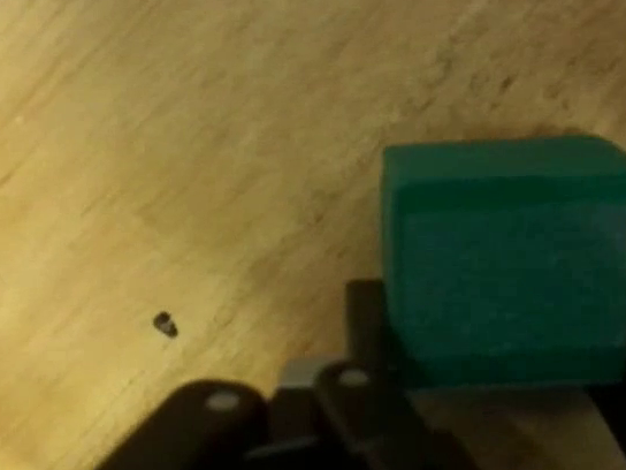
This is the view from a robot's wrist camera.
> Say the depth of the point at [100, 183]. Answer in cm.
18.5 centimeters
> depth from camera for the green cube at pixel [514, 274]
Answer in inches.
5.4 inches
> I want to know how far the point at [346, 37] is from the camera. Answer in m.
0.171 meters
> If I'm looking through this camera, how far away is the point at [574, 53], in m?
0.165 meters
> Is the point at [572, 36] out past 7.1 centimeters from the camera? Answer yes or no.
Yes
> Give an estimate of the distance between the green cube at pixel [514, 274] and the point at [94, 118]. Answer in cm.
9.7 centimeters
